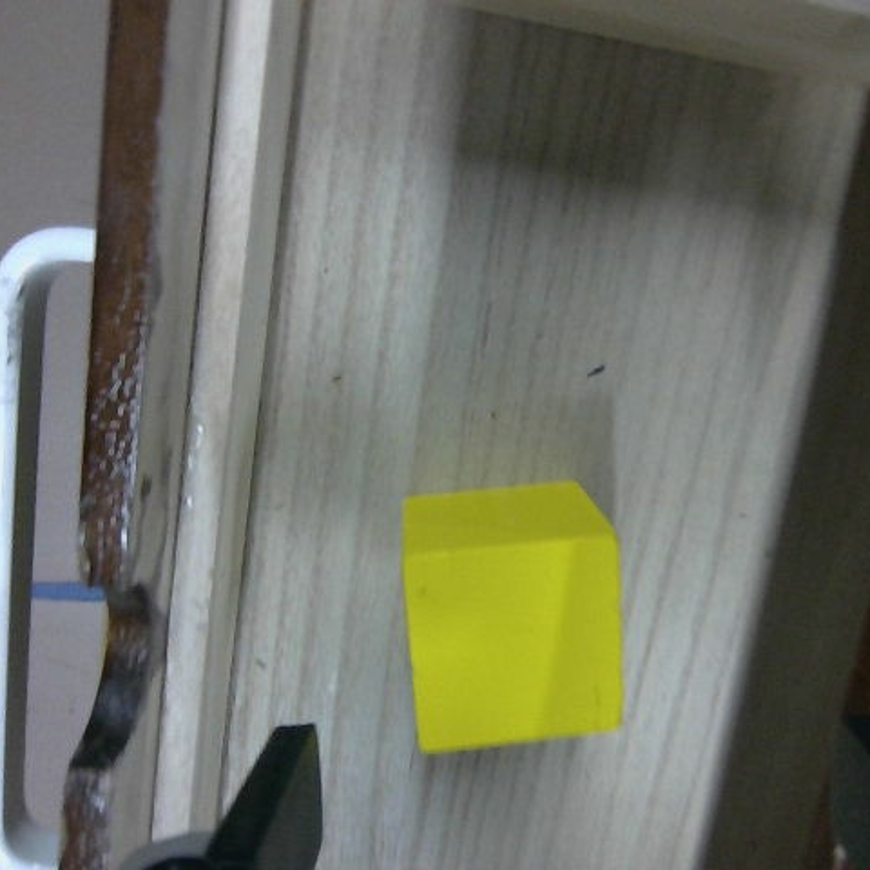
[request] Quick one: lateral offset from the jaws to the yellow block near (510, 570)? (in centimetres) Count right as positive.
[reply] -1.2
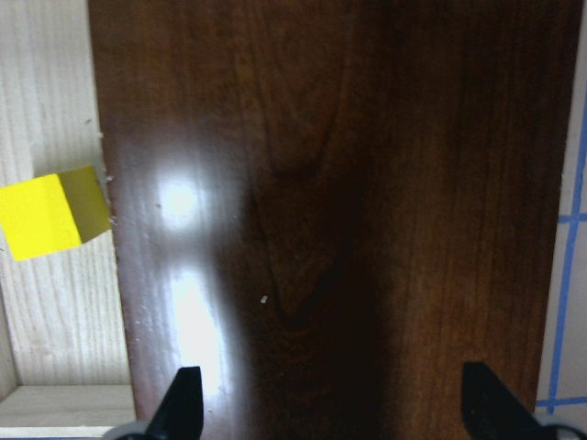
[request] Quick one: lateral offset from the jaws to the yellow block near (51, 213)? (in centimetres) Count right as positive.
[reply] -17.2
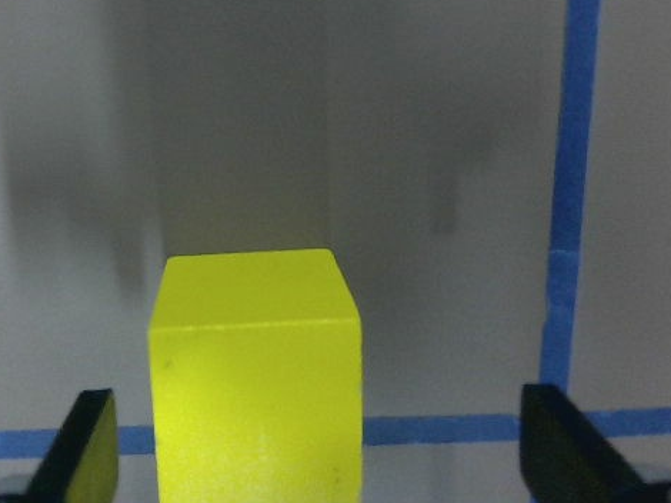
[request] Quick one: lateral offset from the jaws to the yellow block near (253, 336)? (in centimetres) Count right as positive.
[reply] -1.4
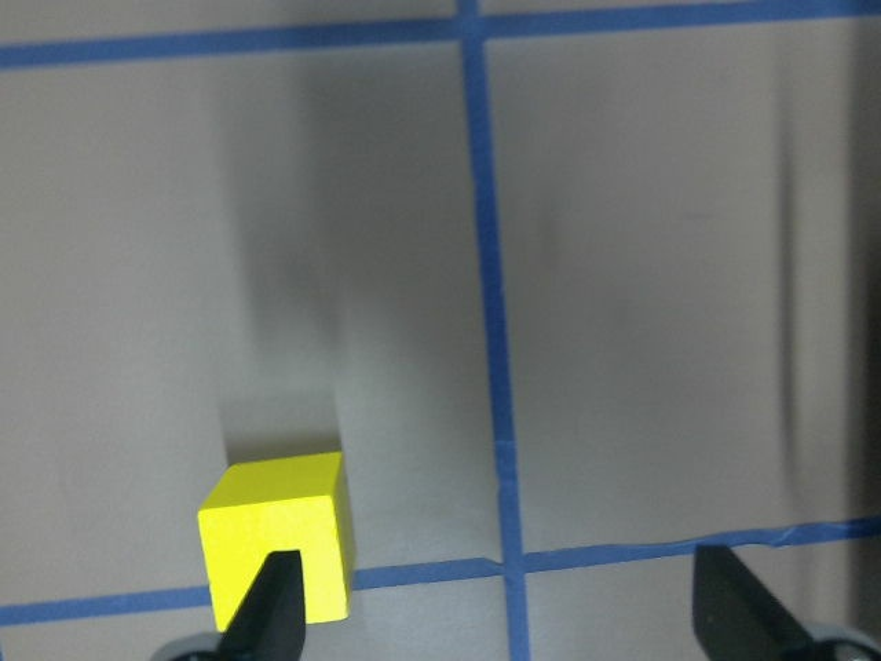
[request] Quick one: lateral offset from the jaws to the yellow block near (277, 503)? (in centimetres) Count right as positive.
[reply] -7.5
